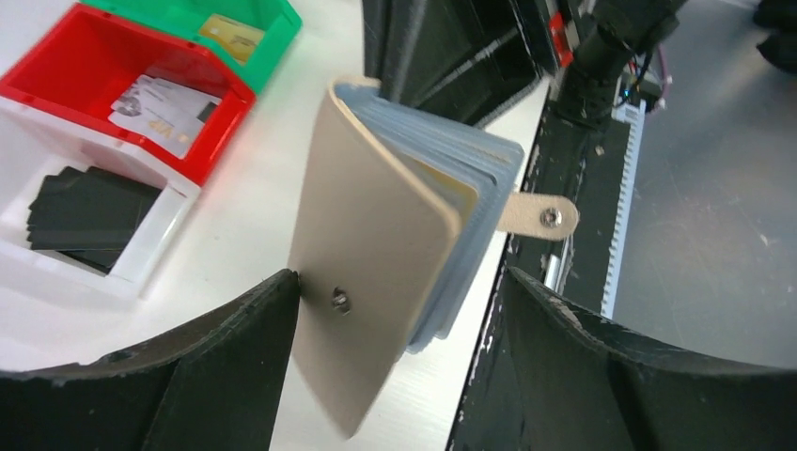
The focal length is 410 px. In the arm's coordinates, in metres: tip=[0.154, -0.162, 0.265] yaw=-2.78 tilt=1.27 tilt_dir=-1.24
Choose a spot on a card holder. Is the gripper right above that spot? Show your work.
Card holder: at (385, 218)
Spot straight below the gripper: (399, 277)
Offset right in the image ≈ -0.007 m
Offset up in the image ≈ 0.005 m
Image right, in the arm's axes = (cos(yaw), sin(yaw)) = (cos(-2.78), sin(-2.78)) = (-0.935, -0.354)
Image up, in the arm's axes = (-sin(yaw), cos(yaw)) = (0.354, -0.935)
Move = offset right × image right + offset up × image up = -0.007 × (-0.935, -0.354) + 0.005 × (0.354, -0.935) = (0.008, -0.002) m
Goal = tip + move = (0.154, -0.162) + (0.008, -0.002) = (0.162, -0.164) m
Length of the move = √(0.008² + (-0.002)²) = 0.008 m
Lined up (within 0.02 m)? 0.008 < 0.02, so yes
